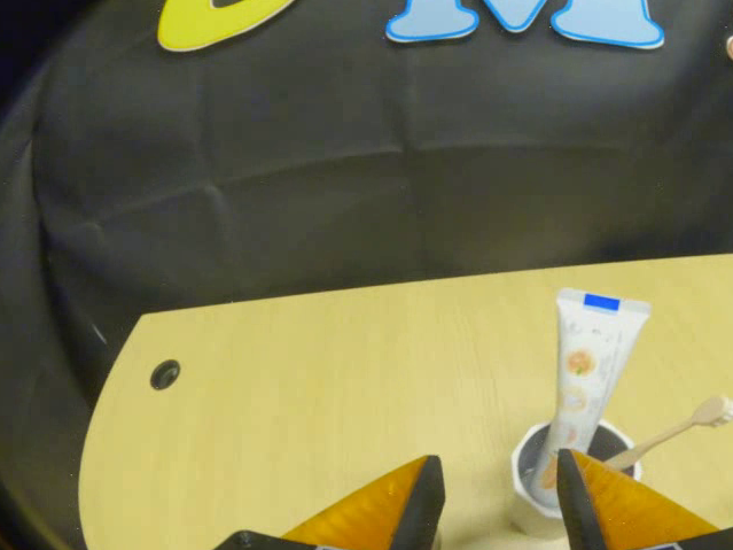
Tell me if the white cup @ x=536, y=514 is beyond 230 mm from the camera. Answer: No
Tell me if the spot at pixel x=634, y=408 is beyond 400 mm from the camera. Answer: No
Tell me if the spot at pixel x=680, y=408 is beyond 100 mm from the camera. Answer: Yes
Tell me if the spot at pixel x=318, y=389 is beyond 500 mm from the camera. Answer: No
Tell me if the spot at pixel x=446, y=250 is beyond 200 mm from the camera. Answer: Yes
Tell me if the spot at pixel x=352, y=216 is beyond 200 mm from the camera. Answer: Yes
